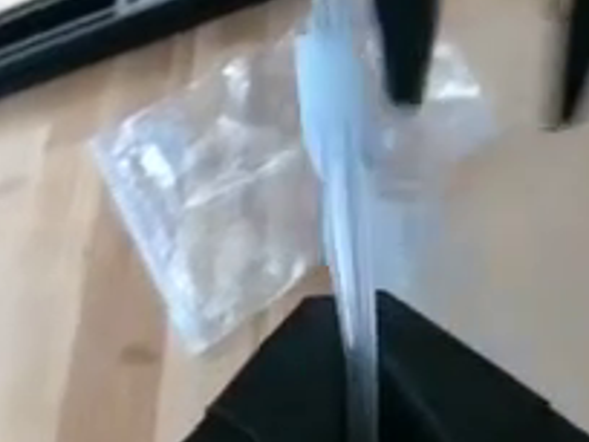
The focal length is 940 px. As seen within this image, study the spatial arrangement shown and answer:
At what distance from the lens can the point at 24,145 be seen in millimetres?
519

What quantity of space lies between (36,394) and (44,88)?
0.234 metres

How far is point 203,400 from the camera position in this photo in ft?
1.149

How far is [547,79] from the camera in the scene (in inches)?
15.51

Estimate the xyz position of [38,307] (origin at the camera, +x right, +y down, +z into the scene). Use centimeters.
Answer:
(-11.6, 3.9, 42.1)

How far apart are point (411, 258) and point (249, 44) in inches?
7.51

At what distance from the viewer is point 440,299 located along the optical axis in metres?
0.340

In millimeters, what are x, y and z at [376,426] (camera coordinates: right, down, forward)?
(8, 20, 92)

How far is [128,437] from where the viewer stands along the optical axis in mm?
351

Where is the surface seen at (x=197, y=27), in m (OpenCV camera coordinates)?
(-0.056, -0.112, 0.532)

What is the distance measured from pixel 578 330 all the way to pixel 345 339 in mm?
236

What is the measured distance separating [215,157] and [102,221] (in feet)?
0.203

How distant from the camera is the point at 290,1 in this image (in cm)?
51.2

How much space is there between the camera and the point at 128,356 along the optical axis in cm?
38.0

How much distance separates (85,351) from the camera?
0.391 metres

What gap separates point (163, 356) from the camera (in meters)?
0.373

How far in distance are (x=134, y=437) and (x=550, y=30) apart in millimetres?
248

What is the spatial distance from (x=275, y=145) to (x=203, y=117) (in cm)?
5.6
